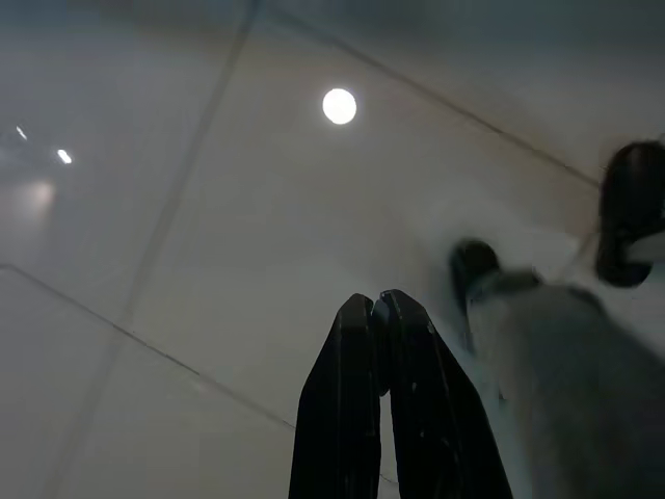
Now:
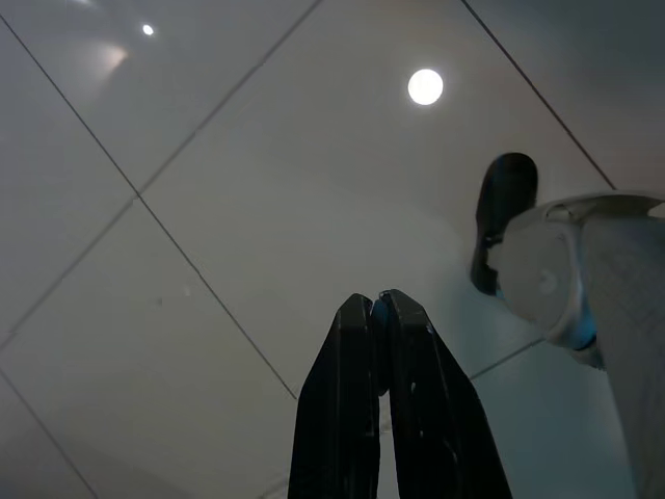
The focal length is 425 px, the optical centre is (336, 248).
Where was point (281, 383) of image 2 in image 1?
hidden
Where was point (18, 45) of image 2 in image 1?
out of view
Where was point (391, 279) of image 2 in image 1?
hidden
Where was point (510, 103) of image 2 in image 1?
[399, 110]
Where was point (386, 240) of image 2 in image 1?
[342, 273]
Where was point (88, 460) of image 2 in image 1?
out of view
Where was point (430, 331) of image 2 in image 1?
on the gripper
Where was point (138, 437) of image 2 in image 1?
out of view
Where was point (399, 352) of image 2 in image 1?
on the gripper
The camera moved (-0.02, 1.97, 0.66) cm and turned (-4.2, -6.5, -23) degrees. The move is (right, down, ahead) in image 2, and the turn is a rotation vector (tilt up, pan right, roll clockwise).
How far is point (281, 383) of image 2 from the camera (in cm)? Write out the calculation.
Same point in image 1: hidden, so can't triangulate
Depth ≈ 73.7 cm
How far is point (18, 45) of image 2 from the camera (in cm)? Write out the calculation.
Same point in image 1: out of view, so can't triangulate
Depth ≈ 78.3 cm
